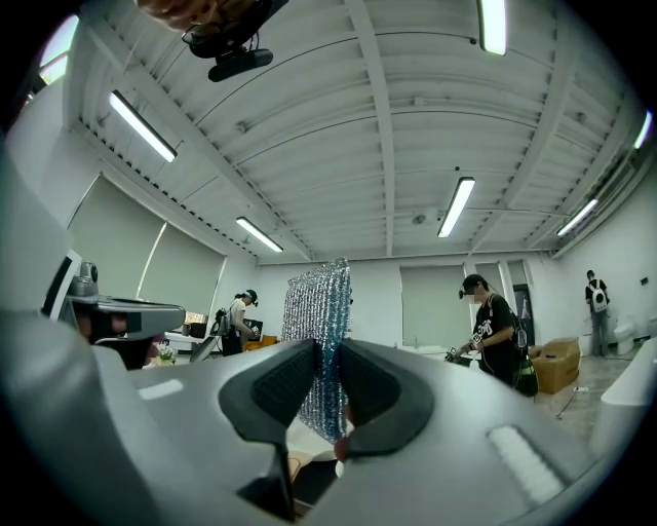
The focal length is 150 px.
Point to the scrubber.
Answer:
(320, 345)

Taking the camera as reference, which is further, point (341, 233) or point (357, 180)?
point (341, 233)

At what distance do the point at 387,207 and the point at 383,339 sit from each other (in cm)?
240.8

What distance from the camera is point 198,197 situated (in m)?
2.07

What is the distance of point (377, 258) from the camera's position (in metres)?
3.46

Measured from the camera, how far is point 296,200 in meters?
2.18

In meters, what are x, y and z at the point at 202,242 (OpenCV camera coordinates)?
(-2.880, -0.476, 2.912)

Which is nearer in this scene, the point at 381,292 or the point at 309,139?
the point at 309,139

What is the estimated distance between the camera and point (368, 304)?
3136 millimetres

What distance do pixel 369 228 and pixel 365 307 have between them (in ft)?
5.27

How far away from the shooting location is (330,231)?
290.3cm

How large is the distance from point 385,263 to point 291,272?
2369mm

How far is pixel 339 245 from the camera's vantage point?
10.902 feet

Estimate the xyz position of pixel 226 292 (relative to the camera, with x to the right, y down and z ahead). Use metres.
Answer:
(-2.594, 0.707, 3.423)

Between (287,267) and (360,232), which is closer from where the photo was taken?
(360,232)

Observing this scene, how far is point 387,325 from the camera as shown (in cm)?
286.3

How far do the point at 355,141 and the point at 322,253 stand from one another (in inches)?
103.89

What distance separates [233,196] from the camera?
210.0 cm
